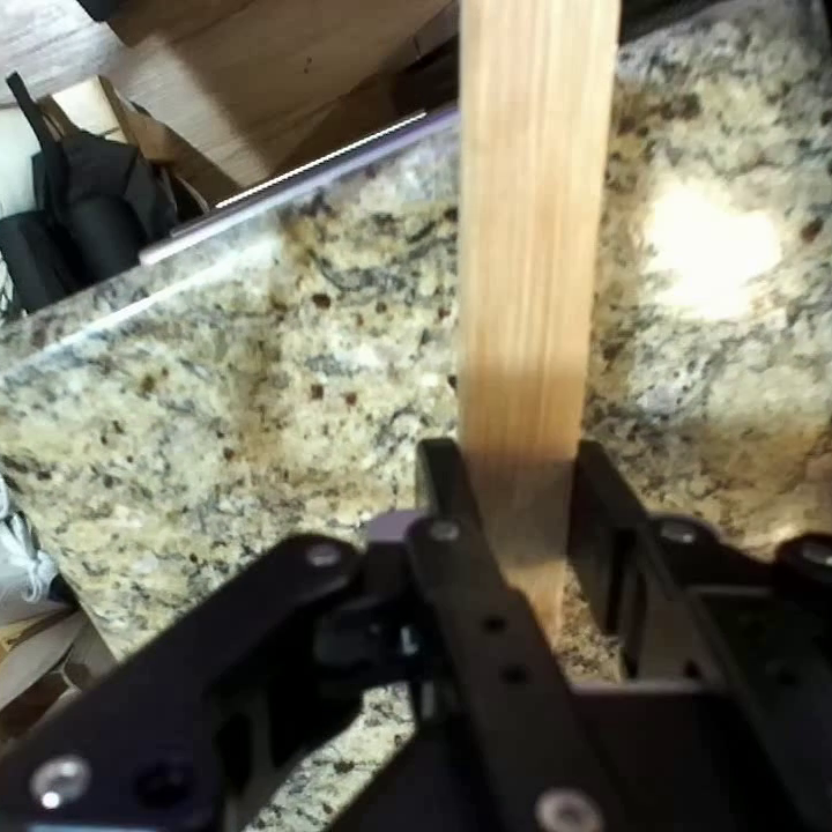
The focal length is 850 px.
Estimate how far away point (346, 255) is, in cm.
25.2
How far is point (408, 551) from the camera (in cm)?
12.4
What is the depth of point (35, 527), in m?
0.27
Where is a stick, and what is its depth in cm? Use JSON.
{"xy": [536, 42], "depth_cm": 13.3}
